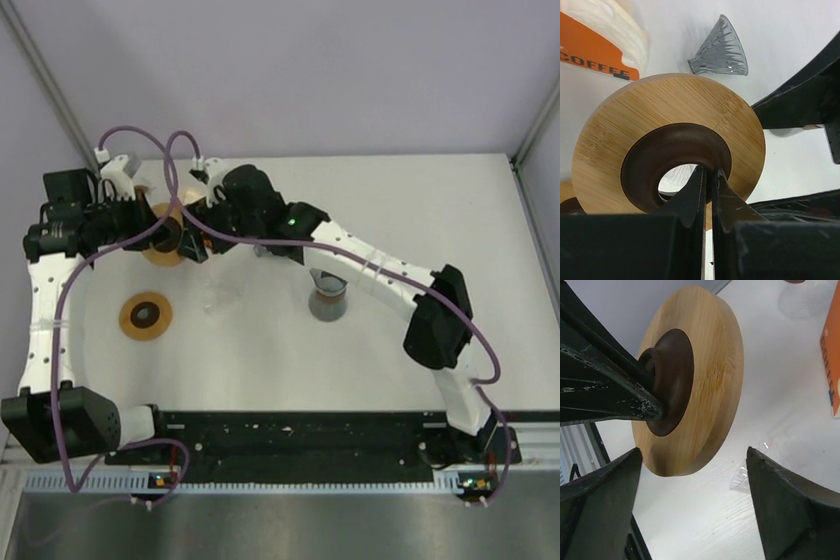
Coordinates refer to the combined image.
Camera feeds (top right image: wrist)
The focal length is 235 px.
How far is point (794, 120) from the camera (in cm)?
18.6
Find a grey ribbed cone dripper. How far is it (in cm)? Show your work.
Pixel: (719, 51)
Opposite edges: (717, 73), (719, 17)
Size in the image = sqrt((719 - 717)**2 + (73 - 17)**2) = 56 px
Actual size ~ 8.8 cm
Depth = focal length * actual size / size in the image = 235 * 8.8 / 56 = 36.9 cm
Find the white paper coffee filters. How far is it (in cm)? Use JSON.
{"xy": [614, 26], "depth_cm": 28.6}
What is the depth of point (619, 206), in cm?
14.2
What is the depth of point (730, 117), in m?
0.14
